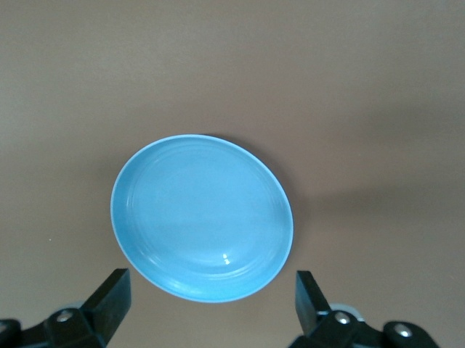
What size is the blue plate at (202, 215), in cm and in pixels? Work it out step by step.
True span ≈ 20.0 cm
Opposite edges: (117, 176), (284, 260)
Apparent span = sqrt((284 - 117)^2 + (260 - 176)^2) = 187 px
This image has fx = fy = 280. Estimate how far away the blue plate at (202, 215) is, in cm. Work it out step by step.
Depth = focal length * true span / apparent span = 280 * 20.0 / 187 = 29.9 cm
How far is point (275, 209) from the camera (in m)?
0.296
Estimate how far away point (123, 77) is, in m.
0.289
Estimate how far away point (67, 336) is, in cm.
9.6
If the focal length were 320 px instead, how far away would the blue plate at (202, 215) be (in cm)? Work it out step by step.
Depth = focal length * true span / apparent span = 320 * 20.0 / 187 = 34.2 cm
